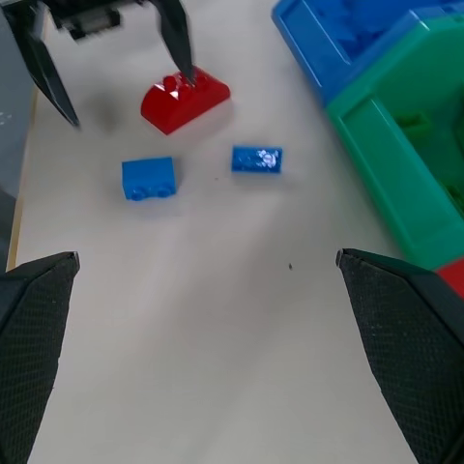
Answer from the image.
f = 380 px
To grasp the small blue studded plastic brick at (247, 159), what opening width is needed, in cm? My estimate is 1.5 cm.
Tell me how far into the scene the small blue studded plastic brick at (247, 159) sits, measured from the camera. I need it in cm. Maybe 23.9 cm.
How far off is the blue block at (149, 178) from whoever took this picture, in cm? I'd estimate 22.7 cm.
How far should the jaws open to grab the blue block at (149, 178), in cm? Roughly 3.1 cm.
The length of the red block at (174, 101) is what, in cm? My estimate is 5.8 cm.
